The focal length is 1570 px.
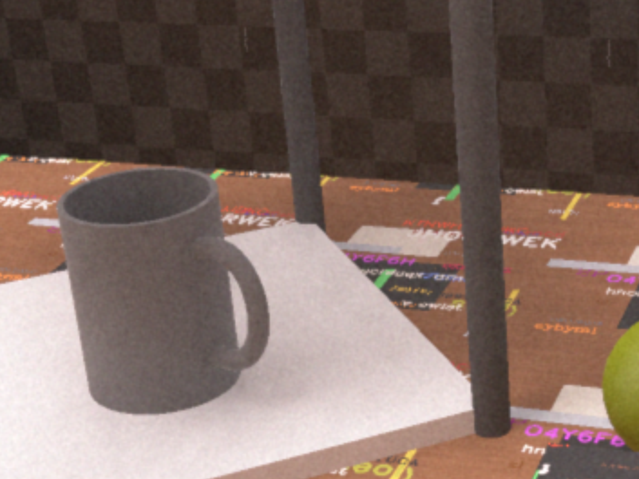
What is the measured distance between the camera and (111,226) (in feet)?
2.25

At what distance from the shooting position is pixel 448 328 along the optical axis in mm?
801

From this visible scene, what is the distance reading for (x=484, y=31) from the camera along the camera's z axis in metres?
0.62

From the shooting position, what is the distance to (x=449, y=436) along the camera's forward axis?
27.43 inches

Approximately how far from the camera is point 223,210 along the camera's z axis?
97.8 cm

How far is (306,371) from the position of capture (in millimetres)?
744

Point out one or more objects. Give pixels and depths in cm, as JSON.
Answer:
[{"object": "mug", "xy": [158, 290], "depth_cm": 69.6}]

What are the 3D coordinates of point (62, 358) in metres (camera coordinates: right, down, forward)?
(-0.126, 0.059, 0.781)

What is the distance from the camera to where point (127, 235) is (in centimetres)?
68.5

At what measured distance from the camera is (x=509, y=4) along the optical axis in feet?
3.73
